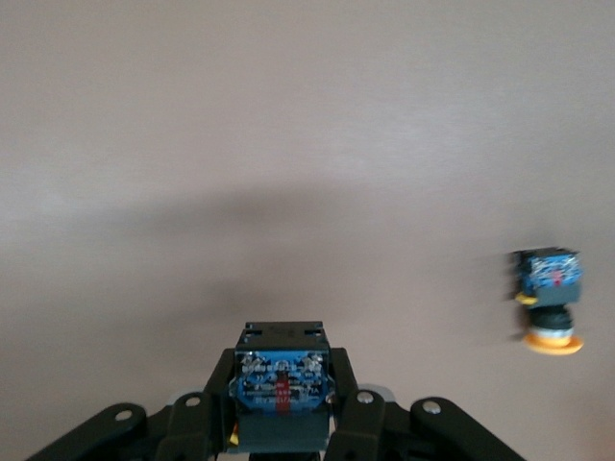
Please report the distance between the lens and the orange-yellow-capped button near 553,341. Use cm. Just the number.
28.0
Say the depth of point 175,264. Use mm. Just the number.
316
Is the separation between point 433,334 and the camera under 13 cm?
No.
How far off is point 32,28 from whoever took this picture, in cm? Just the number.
29.2
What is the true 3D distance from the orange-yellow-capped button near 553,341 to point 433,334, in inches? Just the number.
3.4
